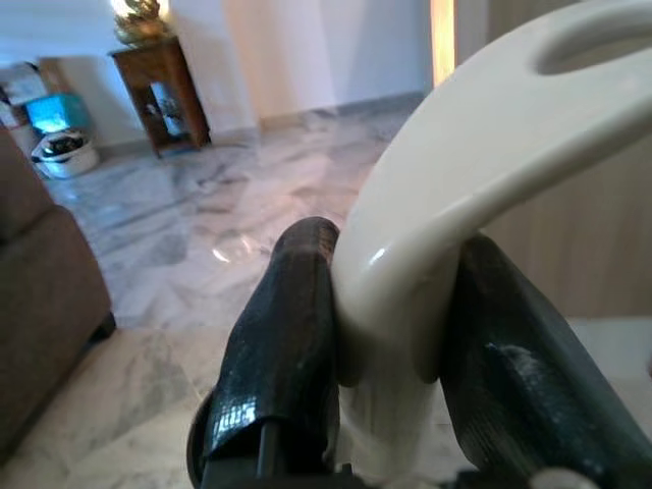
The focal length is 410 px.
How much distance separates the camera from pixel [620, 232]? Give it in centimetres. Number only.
89.5
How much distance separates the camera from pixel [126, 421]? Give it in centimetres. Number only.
104.1
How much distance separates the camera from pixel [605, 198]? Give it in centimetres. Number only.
86.0
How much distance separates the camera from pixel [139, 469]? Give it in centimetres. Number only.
92.7
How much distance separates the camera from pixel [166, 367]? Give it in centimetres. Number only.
117.1
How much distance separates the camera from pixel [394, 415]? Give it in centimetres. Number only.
8.2
